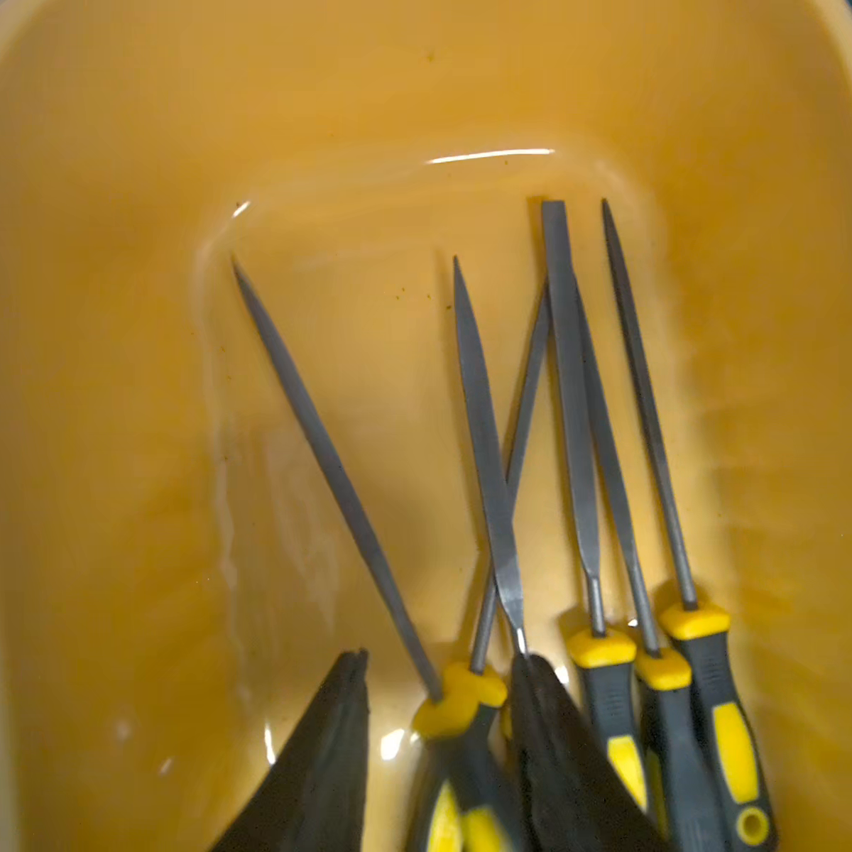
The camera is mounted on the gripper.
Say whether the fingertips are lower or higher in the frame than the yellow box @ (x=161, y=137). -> lower
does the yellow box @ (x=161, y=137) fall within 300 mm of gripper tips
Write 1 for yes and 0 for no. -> 1
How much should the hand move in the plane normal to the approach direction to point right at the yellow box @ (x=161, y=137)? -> 64 mm left; 92 mm up
